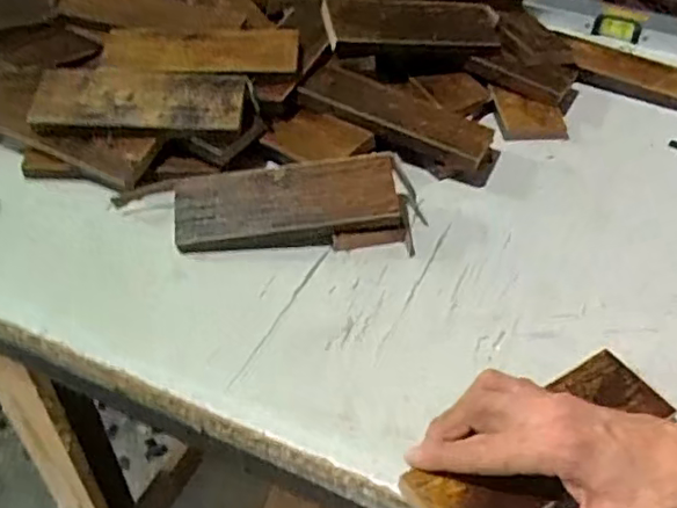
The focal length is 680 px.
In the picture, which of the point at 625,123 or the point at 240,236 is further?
the point at 625,123

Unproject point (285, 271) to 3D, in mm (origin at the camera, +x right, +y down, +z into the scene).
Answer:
(-40, 14, 521)

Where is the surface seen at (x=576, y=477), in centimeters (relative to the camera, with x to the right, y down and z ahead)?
(12.0, 11.3, 34.5)

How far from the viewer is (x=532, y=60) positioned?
27.37 inches

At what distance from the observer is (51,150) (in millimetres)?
594

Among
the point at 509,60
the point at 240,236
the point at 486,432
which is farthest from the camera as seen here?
the point at 509,60

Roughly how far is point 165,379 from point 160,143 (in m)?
0.221

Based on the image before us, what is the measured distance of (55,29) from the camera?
26.73 inches

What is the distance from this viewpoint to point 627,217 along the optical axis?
0.595m

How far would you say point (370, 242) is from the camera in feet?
1.781

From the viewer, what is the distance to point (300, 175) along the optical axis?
54.6 cm

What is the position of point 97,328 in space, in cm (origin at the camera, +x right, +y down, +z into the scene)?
(-17.1, 5.3, 48.5)

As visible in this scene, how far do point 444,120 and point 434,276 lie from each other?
17.2cm

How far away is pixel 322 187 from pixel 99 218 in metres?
0.192

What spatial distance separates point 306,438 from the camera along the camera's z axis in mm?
425

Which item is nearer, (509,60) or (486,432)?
(486,432)

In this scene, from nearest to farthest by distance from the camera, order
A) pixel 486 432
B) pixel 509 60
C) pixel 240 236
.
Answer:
pixel 486 432 → pixel 240 236 → pixel 509 60

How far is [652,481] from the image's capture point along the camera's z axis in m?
0.336

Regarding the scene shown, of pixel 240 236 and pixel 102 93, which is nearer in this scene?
pixel 240 236

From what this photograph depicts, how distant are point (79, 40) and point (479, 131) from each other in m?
0.406

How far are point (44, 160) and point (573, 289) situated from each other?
45.5 centimetres

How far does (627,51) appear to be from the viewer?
789mm

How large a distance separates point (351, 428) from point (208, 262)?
0.599 feet
